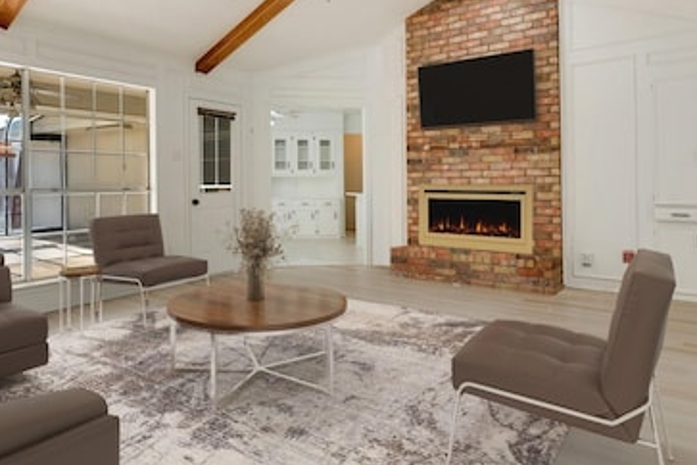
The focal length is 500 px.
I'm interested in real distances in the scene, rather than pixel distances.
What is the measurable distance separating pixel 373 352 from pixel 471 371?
144 centimetres

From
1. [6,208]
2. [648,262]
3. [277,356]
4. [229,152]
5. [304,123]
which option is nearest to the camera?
[648,262]

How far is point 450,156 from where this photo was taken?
20.2 feet

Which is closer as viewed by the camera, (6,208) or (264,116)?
(6,208)

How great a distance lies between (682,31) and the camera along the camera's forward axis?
4.85m

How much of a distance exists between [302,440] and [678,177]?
4.44 meters

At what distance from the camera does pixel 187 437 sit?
2420mm

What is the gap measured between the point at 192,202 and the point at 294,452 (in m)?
4.22

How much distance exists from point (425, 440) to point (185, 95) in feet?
15.5

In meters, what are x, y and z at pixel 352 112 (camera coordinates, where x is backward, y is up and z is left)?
(-9.79, 2.41, -0.02)

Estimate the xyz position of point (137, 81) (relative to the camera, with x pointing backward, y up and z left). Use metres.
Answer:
(-5.13, 1.65, 2.32)

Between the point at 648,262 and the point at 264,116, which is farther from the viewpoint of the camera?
the point at 264,116

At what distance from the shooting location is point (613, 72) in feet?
17.1

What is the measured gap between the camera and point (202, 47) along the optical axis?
18.0 feet

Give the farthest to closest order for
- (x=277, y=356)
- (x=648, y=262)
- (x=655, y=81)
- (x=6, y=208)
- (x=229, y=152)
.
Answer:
1. (x=229, y=152)
2. (x=655, y=81)
3. (x=6, y=208)
4. (x=277, y=356)
5. (x=648, y=262)

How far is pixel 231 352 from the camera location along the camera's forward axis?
3502 mm

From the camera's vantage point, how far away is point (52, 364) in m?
3.17

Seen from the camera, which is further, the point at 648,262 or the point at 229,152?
the point at 229,152

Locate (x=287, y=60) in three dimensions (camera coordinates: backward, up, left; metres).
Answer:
(-6.51, 2.33, 0.85)

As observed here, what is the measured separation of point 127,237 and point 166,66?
7.18 feet

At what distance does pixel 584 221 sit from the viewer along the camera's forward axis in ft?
18.3

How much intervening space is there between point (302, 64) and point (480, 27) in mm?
2382

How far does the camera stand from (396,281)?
6024 millimetres
